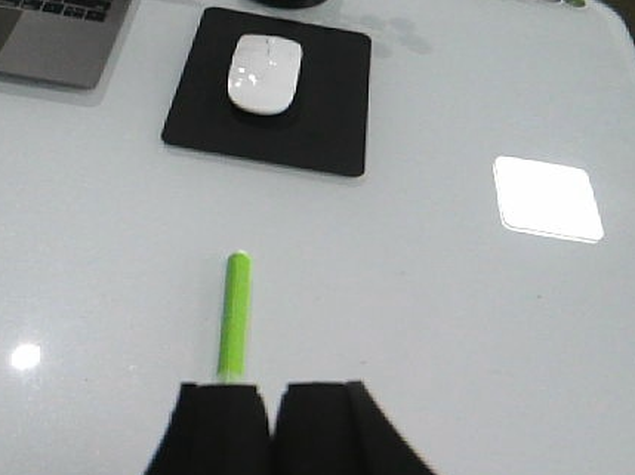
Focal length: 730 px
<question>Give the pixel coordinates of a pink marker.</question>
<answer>This photo doesn't show any pink marker.</answer>
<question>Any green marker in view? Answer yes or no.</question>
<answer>yes</answer>
